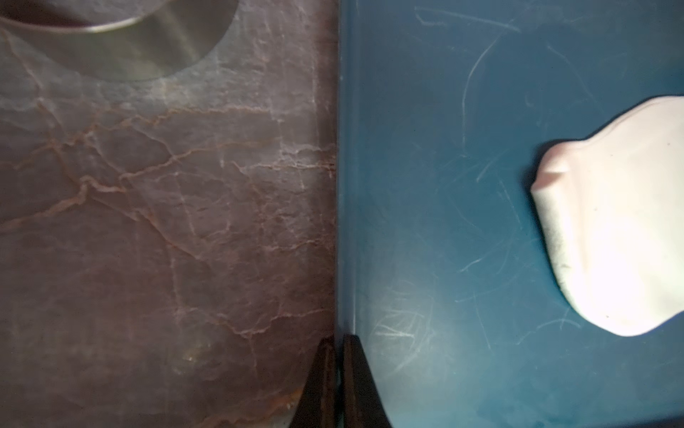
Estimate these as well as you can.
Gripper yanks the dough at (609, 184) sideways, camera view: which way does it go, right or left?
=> left
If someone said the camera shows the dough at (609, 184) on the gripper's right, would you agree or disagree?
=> agree
